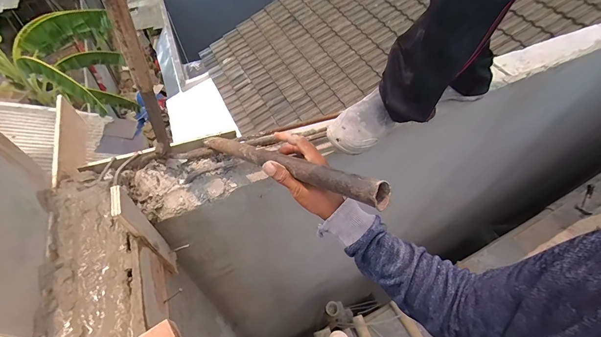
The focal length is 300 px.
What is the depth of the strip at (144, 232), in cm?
59.2
